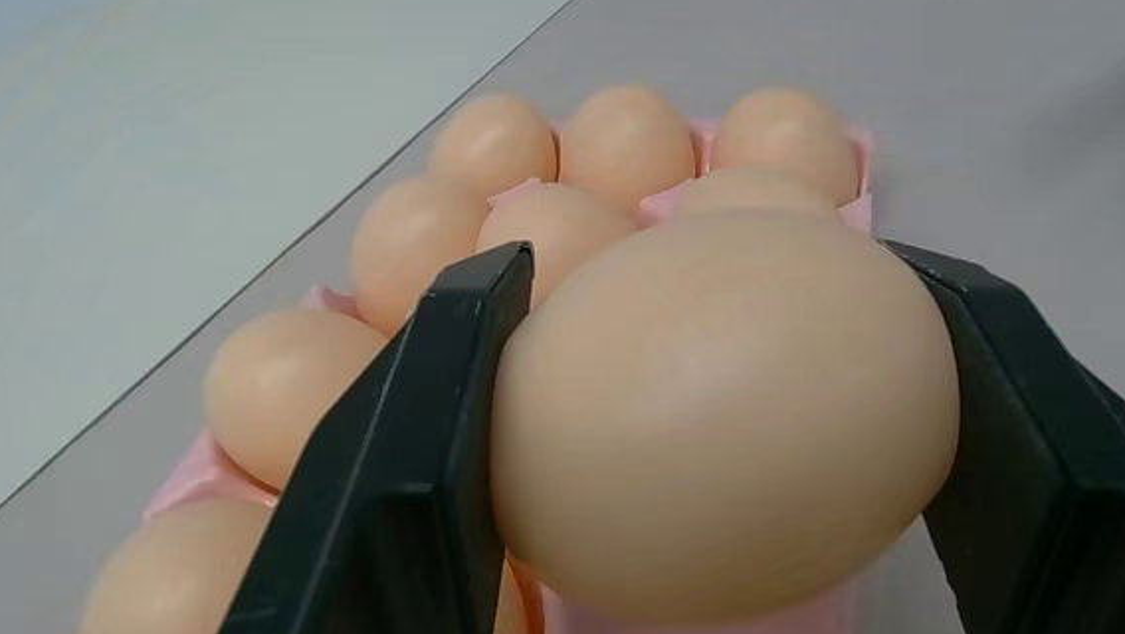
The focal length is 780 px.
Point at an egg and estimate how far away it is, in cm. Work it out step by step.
Position in the image: (729, 403)
Edges: (494, 417), (957, 417)
Span in the image = 957 - 494 = 463 px
Real span ≈ 4.3 cm
Depth = focal length · real span / span in the image = 780 · 4.3 / 463 = 7.2 cm
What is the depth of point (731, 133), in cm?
20.7
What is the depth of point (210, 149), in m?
0.346
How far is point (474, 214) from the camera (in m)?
0.197
